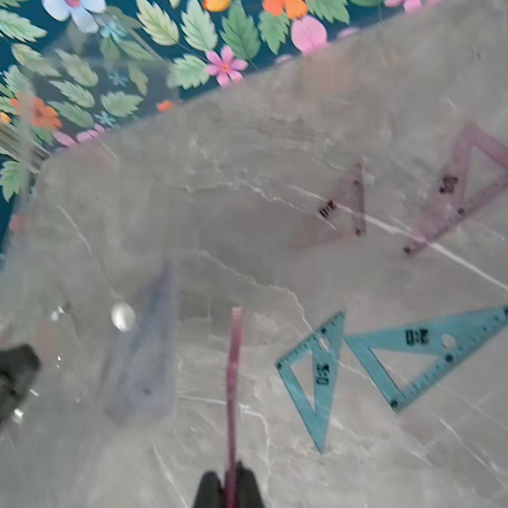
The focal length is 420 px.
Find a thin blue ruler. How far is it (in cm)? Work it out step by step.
Position in the image: (324, 341)
Opposite edges: (279, 373), (335, 382)
Apparent span = √((335 - 279)² + (382 - 373)²) = 57 px
Real span ≈ 4.8 cm
Depth = focal length × real span / apparent span = 420 × 4.8 / 57 = 35.4 cm
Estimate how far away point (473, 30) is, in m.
0.384
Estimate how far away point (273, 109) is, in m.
0.497
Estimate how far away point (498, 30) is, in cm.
36.8
